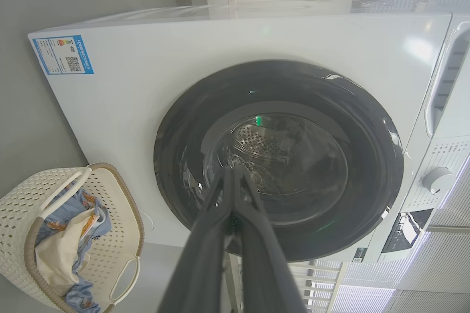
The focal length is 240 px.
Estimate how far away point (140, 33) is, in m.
0.392
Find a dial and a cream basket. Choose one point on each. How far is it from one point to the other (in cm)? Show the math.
Dial: at (437, 179), depth ≈ 46.7 cm
Cream basket: at (6, 215), depth ≈ 35.6 cm
Difference across the image ≈ 74.2 cm
Depth difference = 46.7 − 35.6 = 11.1 cm
Distance = √(difference across the image² + depth difference²) = √(74.2² + 11.1²) = 75.0 cm
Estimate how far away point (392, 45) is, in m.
0.356
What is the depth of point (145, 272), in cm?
88.0
